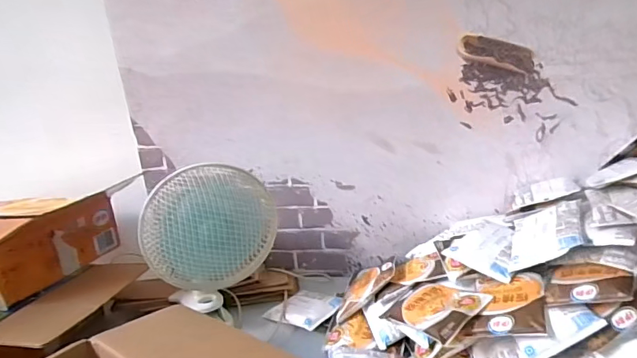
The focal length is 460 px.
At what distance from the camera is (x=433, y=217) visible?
0.882 meters

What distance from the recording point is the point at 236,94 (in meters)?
0.876

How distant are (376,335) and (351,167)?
0.324 meters

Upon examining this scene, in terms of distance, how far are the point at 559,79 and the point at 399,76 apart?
0.263 meters

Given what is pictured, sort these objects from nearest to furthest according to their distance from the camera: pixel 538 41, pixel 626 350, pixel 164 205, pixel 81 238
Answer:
pixel 626 350
pixel 164 205
pixel 538 41
pixel 81 238

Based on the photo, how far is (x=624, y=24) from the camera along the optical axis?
2.341ft

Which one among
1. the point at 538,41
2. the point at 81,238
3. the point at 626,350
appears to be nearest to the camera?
the point at 626,350

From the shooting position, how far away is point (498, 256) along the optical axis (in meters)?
0.644

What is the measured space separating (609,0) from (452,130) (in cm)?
30.5

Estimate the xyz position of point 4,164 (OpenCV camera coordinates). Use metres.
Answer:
(-0.726, -0.034, 1.058)

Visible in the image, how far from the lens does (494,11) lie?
0.749 meters

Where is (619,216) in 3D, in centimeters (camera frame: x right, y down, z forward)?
(37.6, 4.7, 57.2)

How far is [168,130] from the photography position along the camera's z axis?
0.939 m

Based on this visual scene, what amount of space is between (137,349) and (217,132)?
0.462 meters

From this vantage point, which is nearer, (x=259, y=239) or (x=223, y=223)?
(x=223, y=223)

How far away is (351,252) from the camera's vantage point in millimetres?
944

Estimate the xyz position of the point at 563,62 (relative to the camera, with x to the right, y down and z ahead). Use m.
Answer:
(0.402, -0.192, 0.750)

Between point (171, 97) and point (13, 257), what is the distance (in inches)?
15.30

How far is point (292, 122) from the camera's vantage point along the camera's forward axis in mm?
879

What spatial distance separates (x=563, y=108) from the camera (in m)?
0.773

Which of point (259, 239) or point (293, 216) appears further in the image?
point (293, 216)

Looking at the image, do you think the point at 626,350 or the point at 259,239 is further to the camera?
the point at 259,239

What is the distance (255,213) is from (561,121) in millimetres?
541
